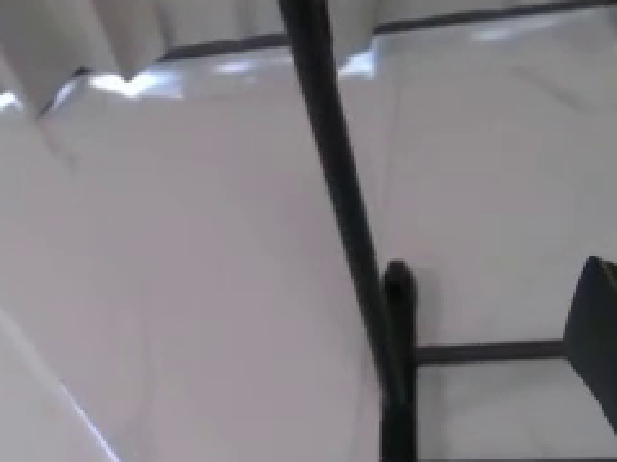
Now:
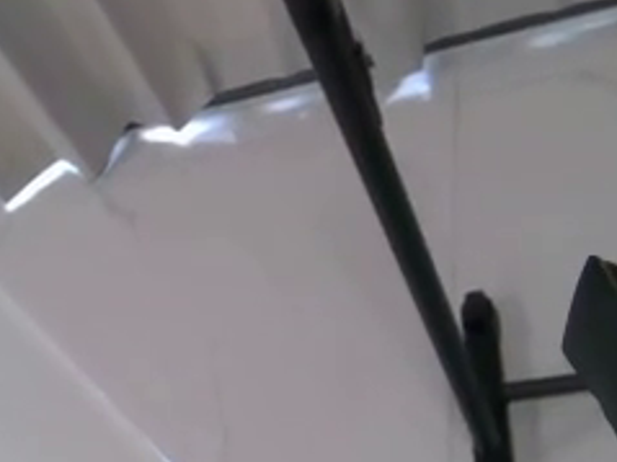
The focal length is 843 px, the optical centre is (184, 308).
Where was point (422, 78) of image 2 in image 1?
[368, 58]
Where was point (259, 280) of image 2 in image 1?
[194, 232]
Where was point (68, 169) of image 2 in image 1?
[13, 102]
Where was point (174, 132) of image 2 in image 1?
[123, 82]
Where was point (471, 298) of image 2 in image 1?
[393, 266]
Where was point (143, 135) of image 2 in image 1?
[91, 81]
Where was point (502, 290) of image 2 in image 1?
[423, 262]
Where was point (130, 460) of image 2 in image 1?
[51, 393]
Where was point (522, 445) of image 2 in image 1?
[426, 405]
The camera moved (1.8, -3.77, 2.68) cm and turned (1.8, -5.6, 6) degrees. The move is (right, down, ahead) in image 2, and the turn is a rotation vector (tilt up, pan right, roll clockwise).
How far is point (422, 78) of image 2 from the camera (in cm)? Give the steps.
Match in image 1: (368, 58)
Lens distortion: small
Corrected for the turn = (368, 58) rotated by (-1.8, 5.6, -6) degrees = (428, 58)
Disparity in y = 58 - 78 = -20 px
Pixels from centre = 58 - 308 = -250 px
Depth = (focal length * move down - pixels from centre * move ahead) / disparity = (843 * (-3.77) - (-250) * 2.68) / (-20) = (-3178.11 - (-670)) / (-20) = -2508.11 / (-20) = 125.4 cm
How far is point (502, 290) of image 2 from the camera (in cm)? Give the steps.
Match in image 1: (423, 262)
Lens distortion: small
Corrected for the turn = (423, 262) rotated by (-1.8, 5.6, -6) degrees = (509, 258)
Disparity in y = 258 - 290 = -32 px
Pixels from centre = 258 - 308 = -50 px
Depth = (focal length * move down - pixels from centre * move ahead) / disparity = (843 * (-3.77) - (-50) * 2.68) / (-32) = (-3178.11 - (-134)) / (-32) = -3044.11 / (-32) = 95.1 cm
